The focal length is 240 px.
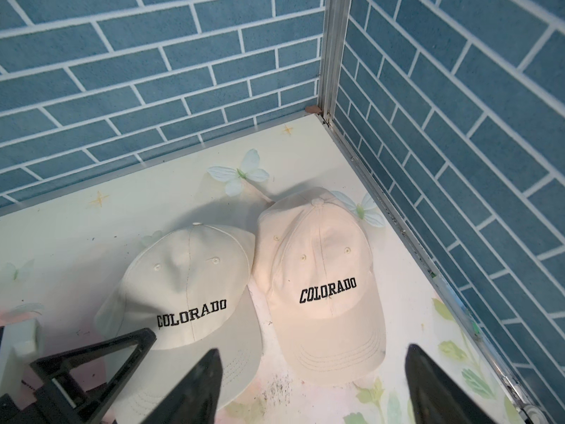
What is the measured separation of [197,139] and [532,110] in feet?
1.82

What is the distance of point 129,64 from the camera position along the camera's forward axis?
0.40 meters

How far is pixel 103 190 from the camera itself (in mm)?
493

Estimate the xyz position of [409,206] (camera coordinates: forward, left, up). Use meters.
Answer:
(0.463, -0.262, 0.009)

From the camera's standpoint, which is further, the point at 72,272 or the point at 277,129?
the point at 277,129

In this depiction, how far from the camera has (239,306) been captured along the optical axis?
38.0cm

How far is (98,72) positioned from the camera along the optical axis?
40.0 centimetres

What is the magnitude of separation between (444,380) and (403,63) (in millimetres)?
436

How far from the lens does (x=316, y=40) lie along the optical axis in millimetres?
464

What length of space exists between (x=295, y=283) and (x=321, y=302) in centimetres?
4.5

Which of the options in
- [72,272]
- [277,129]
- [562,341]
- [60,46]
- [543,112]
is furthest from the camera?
[277,129]

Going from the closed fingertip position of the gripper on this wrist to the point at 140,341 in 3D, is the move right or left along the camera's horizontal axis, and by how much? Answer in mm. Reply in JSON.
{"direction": "left", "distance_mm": 147}

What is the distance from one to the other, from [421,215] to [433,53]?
251mm

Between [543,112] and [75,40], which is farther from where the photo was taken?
[75,40]

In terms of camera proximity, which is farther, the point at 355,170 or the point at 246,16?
the point at 355,170

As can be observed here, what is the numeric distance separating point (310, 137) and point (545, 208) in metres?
0.41

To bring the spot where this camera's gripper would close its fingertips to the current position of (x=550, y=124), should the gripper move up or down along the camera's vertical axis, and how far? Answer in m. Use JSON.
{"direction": "up", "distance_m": 0.137}

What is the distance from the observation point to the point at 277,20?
0.42m

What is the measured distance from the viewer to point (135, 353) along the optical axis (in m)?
0.24

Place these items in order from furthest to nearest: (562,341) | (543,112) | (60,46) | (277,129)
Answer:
(277,129), (60,46), (562,341), (543,112)

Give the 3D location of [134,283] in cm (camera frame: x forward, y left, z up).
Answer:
(31.1, 17.9, -8.2)

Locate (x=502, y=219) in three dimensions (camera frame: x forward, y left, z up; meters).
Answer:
(0.288, -0.296, -0.010)

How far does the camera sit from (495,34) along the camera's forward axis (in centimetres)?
24.2

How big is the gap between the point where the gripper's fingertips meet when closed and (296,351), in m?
0.28

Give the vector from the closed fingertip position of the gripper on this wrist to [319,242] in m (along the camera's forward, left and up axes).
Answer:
(0.232, -0.042, 0.013)

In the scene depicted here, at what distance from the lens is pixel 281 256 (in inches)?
13.27

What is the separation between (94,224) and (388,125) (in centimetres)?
56.8
